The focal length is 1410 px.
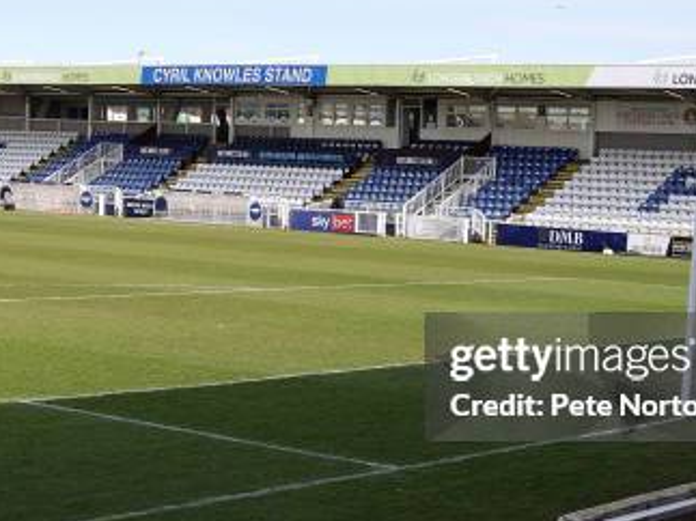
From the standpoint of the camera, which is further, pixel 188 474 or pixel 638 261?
pixel 638 261

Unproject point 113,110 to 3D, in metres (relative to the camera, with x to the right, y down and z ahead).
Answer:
(-10.25, -6.53, 61.18)

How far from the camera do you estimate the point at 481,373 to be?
11.5m

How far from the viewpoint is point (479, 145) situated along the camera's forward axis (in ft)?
169

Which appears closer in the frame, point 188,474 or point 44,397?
point 188,474

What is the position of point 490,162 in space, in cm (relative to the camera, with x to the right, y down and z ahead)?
(493, -340, 4907)

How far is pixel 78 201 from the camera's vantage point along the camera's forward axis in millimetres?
50449

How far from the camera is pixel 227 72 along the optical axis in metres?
51.5

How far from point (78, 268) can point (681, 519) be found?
20064 millimetres

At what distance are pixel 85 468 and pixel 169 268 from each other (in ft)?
57.9

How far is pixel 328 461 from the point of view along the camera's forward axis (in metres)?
9.78

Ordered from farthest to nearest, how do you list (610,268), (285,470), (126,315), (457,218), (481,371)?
(457,218)
(610,268)
(126,315)
(481,371)
(285,470)

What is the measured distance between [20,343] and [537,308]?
942 cm

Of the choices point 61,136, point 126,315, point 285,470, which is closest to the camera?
point 285,470

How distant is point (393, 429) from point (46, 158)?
1975 inches

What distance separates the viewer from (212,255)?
3091 centimetres

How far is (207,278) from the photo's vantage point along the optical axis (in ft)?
80.9

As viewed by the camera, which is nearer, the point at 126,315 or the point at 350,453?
the point at 350,453

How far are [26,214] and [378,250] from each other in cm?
1742

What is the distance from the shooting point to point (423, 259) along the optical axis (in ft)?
107

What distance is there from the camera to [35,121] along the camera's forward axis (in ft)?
209

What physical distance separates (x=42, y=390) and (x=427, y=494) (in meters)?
4.59

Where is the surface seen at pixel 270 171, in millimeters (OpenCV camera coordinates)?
(-2920, -3364, 52931)
